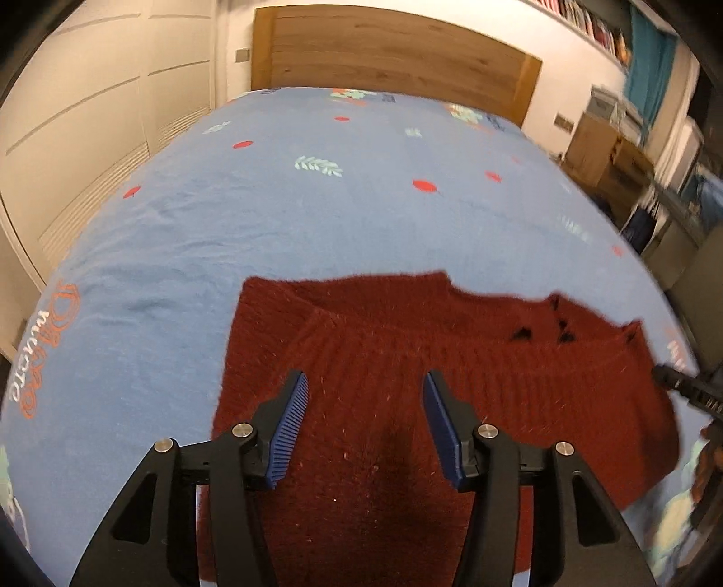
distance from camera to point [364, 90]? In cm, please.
Its depth is about 103.8 centimeters.

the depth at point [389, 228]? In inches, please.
About 13.4 inches from the camera.

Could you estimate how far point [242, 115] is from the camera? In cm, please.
The camera is 65.5 centimeters from point [242, 115].

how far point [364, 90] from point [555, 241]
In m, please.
About 1.155 meters apart.

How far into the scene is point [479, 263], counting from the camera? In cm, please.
Approximately 32.1 centimeters.

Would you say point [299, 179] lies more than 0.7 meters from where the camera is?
Nope.

